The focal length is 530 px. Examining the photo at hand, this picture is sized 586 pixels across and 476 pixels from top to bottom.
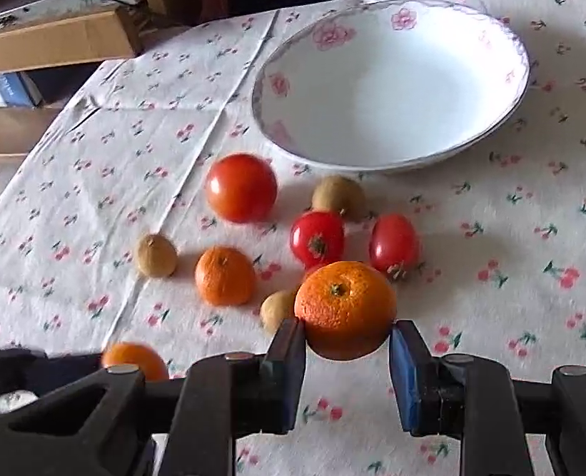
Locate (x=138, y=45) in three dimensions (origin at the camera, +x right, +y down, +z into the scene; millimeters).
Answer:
(-164, -196, 509)

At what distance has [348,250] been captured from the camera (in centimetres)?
29.1

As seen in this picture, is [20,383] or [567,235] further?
[567,235]

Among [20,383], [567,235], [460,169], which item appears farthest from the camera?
[460,169]

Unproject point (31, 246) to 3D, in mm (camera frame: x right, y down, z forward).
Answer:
(-196, 8, 365)

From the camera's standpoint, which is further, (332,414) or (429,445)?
(332,414)

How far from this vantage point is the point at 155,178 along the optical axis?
1.232 feet

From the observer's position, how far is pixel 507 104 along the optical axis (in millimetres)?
291

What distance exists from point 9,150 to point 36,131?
5.5 cm

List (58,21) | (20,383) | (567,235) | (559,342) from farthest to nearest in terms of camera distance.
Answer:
(58,21) > (567,235) > (559,342) > (20,383)

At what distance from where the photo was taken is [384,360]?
0.247 meters

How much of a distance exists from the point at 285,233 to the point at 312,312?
0.168 m

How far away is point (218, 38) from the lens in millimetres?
483

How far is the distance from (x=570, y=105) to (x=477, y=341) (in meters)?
0.183

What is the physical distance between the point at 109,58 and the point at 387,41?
12.06 inches

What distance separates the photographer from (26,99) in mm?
791

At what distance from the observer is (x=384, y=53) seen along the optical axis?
38.1cm

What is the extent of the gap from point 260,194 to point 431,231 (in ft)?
0.323

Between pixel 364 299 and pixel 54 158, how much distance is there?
37.2cm

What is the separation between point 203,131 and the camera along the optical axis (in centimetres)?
39.5

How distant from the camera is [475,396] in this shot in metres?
0.083

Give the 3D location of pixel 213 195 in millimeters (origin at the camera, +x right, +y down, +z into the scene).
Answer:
(-47, -24, 309)

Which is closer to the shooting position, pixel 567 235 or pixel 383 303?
pixel 383 303
